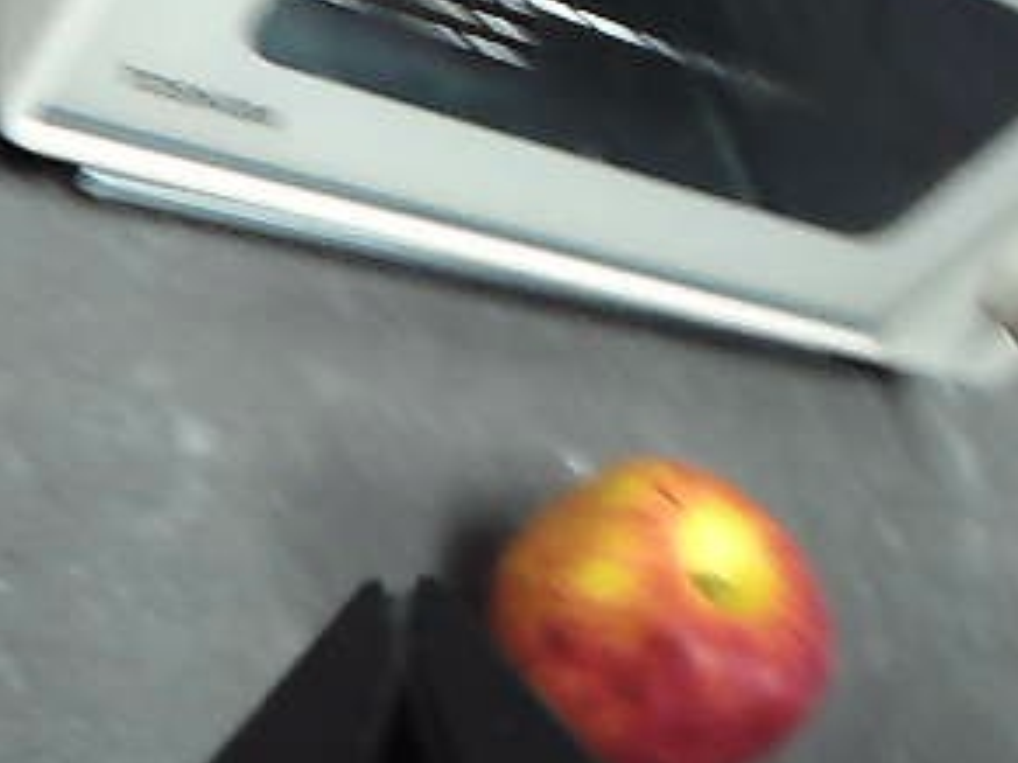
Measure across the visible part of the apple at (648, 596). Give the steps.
Physical size: about 7.2 cm
Edge pixels: (561, 497), (777, 744)
Apparent size = sqrt((777 - 561)^2 + (744 - 497)^2) = 328 px
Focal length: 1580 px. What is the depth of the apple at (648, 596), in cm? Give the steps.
Distance from the camera = focal length * physical size / apparent size = 1580 * 7.2 / 328 = 34.7 cm
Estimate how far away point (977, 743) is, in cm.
47.7
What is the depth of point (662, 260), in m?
0.472
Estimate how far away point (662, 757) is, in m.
0.348
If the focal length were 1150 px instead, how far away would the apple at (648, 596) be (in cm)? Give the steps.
Distance from the camera = focal length * physical size / apparent size = 1150 * 7.2 / 328 = 25.2 cm
